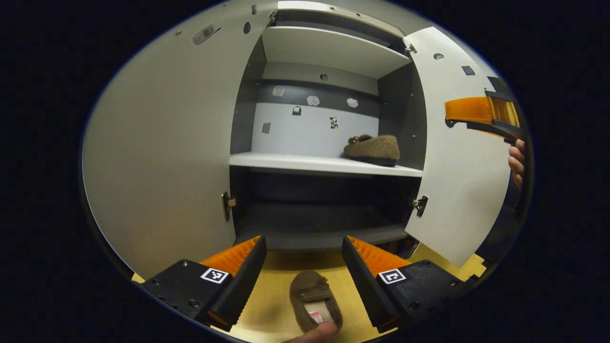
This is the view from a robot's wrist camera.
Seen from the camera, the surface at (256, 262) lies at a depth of 10.8 cm.
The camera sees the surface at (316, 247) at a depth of 26.8 cm.
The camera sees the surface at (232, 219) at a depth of 26.3 cm.
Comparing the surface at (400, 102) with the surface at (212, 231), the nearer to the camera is the surface at (212, 231).
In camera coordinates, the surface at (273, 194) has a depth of 50.4 cm.
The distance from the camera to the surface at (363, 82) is 48.8 cm.
